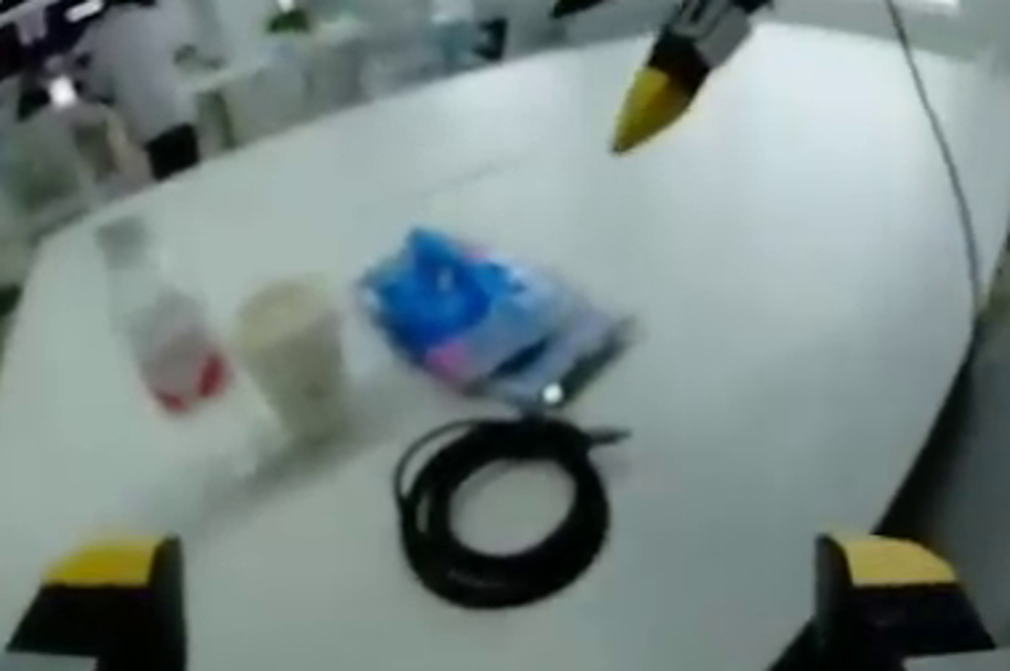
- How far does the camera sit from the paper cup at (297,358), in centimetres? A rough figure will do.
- Around 30 centimetres.
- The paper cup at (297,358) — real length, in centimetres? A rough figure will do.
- Around 10 centimetres.
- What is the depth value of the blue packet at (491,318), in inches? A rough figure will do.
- Around 14 inches.
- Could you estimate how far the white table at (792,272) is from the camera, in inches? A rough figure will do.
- Around 16 inches.
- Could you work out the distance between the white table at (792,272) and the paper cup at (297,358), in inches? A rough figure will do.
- Around 15 inches.
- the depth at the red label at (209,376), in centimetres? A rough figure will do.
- Around 28 centimetres.
